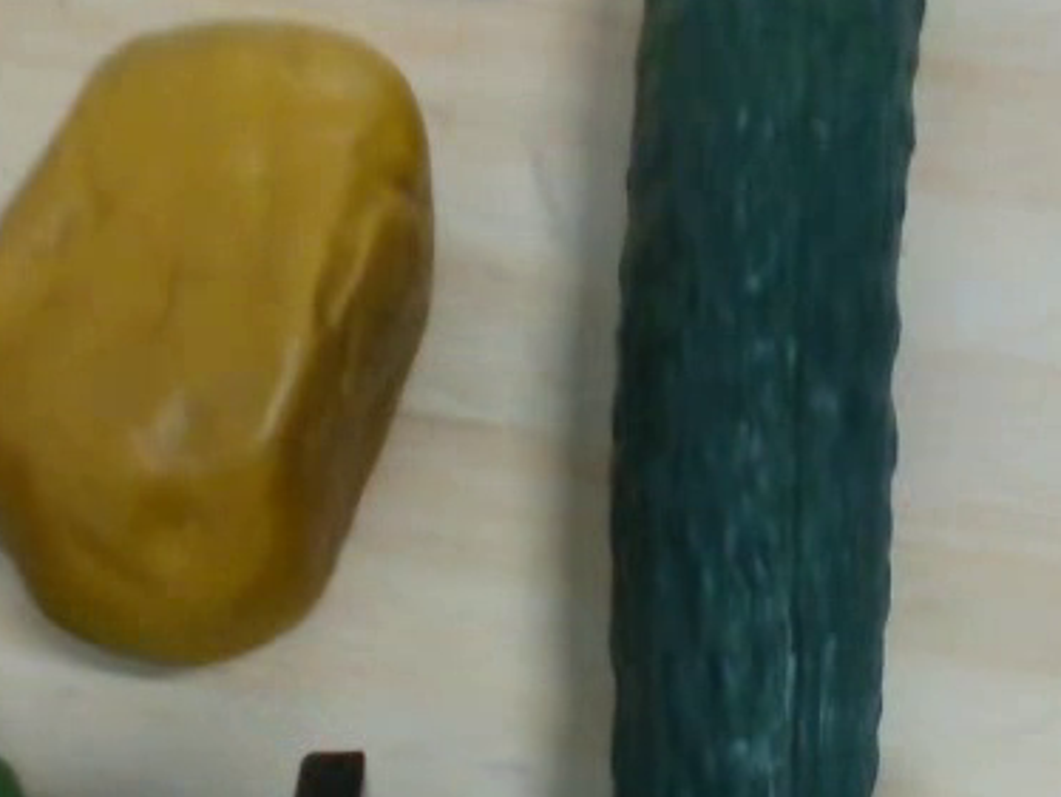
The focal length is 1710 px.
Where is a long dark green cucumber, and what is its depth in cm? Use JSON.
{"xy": [756, 486], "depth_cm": 22.5}
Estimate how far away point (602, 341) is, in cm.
27.1
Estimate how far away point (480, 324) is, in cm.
27.2
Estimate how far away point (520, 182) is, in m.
0.277
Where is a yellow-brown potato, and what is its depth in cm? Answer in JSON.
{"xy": [185, 341], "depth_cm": 22.3}
